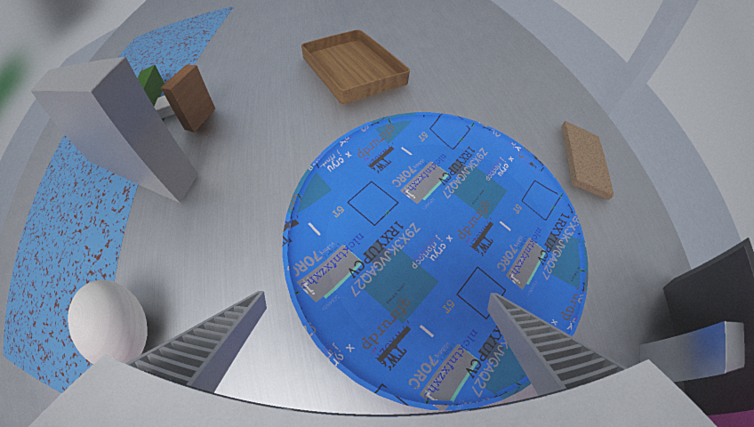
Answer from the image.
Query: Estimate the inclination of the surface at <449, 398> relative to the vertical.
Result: 52°
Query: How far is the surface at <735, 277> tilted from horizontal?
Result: 90°
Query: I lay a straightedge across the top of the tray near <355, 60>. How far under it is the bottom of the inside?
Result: 1.7 centimeters
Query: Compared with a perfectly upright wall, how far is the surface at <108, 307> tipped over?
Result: 40°
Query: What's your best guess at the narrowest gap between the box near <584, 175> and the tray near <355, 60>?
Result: 19.8 centimeters
